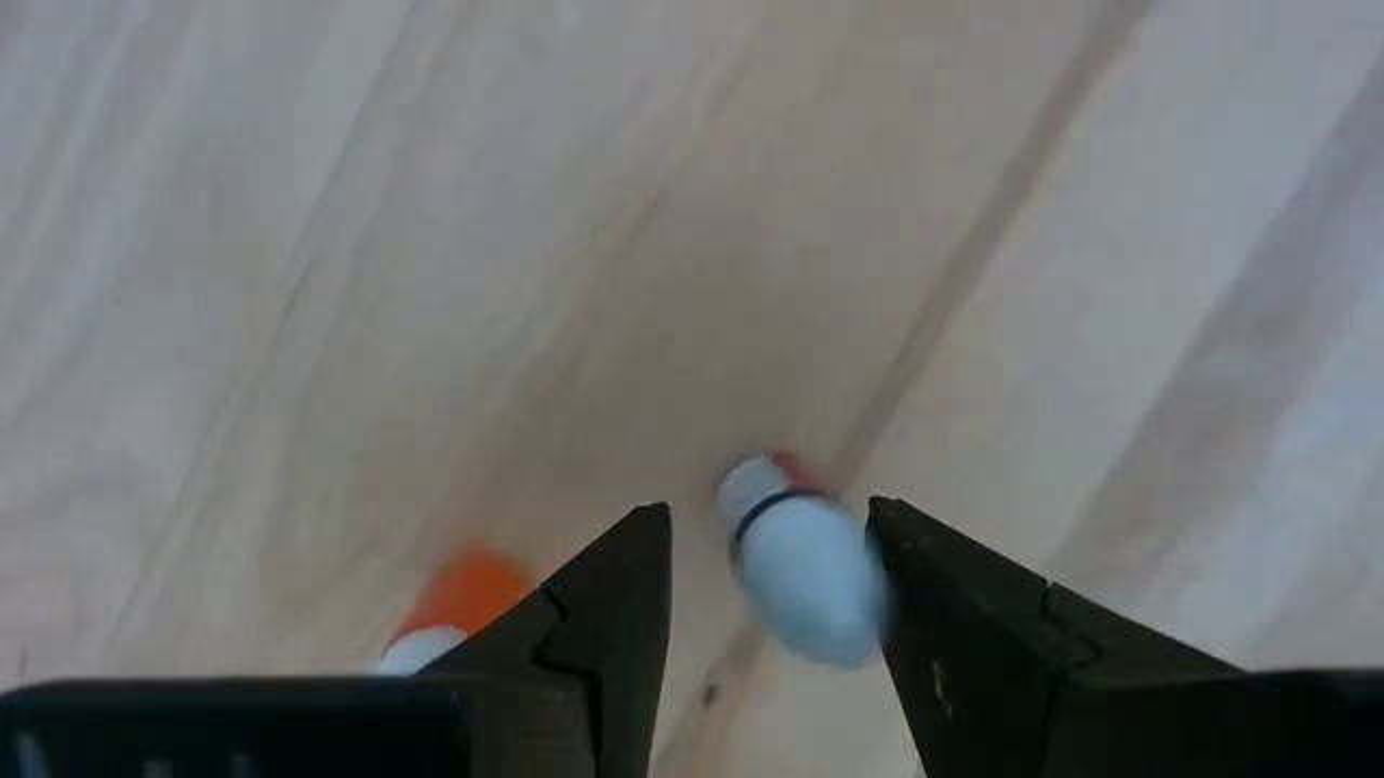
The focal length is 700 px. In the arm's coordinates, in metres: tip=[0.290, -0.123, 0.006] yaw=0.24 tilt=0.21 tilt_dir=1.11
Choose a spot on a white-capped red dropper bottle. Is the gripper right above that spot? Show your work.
White-capped red dropper bottle: pixel (790, 567)
Going straight down, the gripper lands at: (762, 518)
Error right in the picture: about 0.000 m
Error up in the picture: about -0.002 m
Picture right, in the arm's axes = (cos(yaw), sin(yaw)) = (cos(0.24), sin(0.24)) = (0.971, 0.238)
Picture up, in the arm's axes = (-sin(yaw), cos(yaw)) = (-0.238, 0.971)
Move = error right * picture right + error up * picture up = 0.000 * (0.971, 0.238) + (-0.002) * (-0.238, 0.971) = (0.000, -0.002) m
New position = tip + move = (0.290, -0.123) + (0.000, -0.002) = (0.290, -0.125) m
Length of the move = sqrt(0.000^2 + (-0.002)^2) = 0.002 m
Lined up (within 0.02 m)? 0.002 < 0.02, so yes
